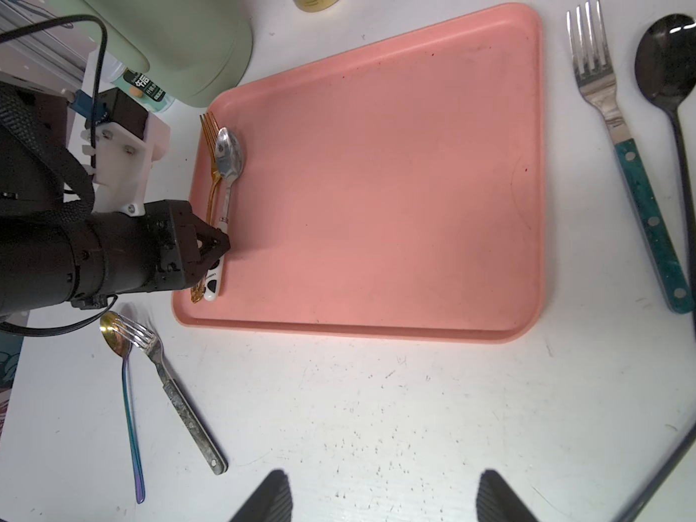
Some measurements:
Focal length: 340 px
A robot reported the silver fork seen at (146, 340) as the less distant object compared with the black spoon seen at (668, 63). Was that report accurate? No
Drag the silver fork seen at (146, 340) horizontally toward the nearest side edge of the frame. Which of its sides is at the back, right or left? Right
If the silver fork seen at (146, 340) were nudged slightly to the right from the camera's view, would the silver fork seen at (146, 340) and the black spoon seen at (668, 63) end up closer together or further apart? Closer together
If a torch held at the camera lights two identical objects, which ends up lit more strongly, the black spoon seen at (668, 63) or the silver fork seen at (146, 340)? The black spoon
